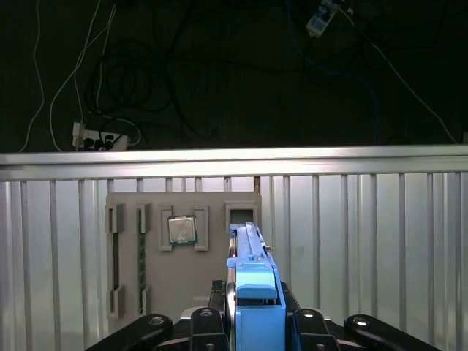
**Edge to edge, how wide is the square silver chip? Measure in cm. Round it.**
3 centimeters

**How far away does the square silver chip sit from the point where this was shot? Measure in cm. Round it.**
37 centimeters

